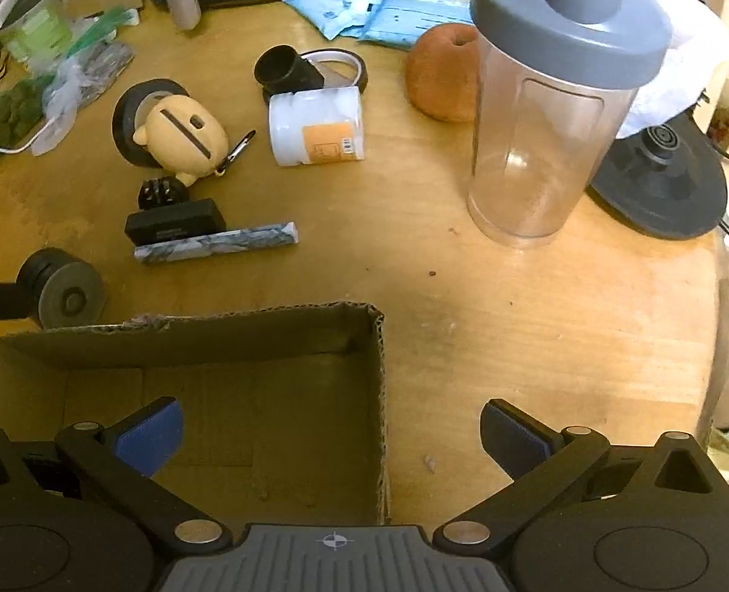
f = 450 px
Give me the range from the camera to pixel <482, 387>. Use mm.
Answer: 263
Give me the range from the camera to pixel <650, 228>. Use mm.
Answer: 281
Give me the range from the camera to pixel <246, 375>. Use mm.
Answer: 270
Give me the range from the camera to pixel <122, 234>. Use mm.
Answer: 330
